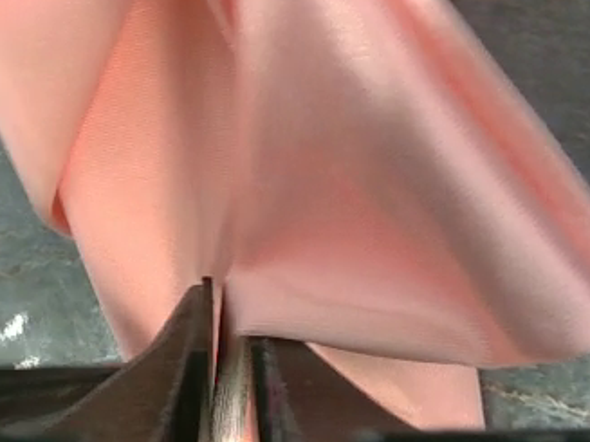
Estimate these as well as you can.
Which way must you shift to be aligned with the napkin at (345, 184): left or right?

Right.

